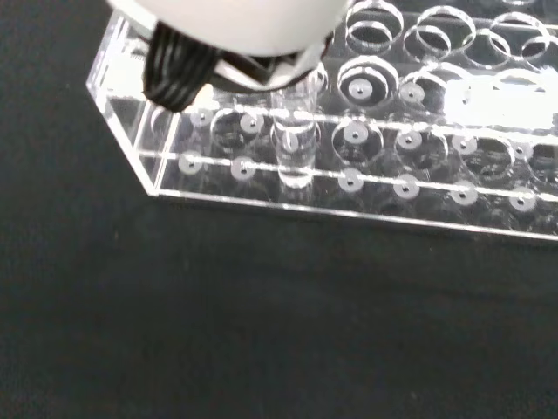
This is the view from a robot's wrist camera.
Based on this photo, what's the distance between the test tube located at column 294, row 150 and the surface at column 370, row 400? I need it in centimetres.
About 10.1 centimetres.
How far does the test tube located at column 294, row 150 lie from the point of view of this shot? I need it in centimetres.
About 21.6 centimetres.
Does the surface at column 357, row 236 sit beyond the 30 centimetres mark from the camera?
No.
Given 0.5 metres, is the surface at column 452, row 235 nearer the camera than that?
Yes.
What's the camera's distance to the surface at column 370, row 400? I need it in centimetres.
About 20.1 centimetres.
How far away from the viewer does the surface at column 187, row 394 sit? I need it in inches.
About 8.0 inches.
